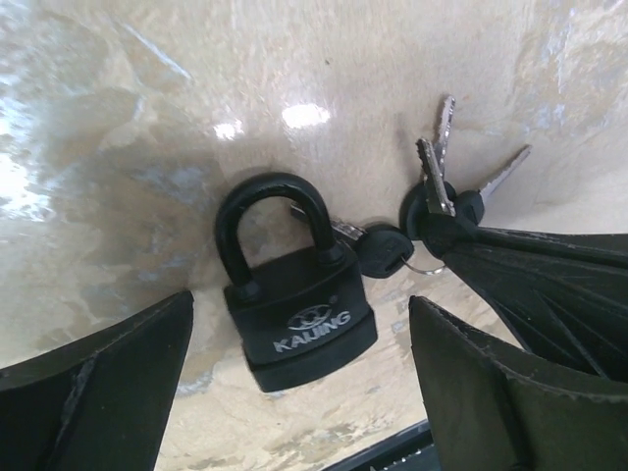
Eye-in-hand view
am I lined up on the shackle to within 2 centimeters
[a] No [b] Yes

a

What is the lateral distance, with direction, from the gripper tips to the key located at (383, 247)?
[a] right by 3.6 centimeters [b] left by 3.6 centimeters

a

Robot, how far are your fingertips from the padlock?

0.8 centimeters

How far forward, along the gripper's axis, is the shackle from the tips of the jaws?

1.6 centimeters

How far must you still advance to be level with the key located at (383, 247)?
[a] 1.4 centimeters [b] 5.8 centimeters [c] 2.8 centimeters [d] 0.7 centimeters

c

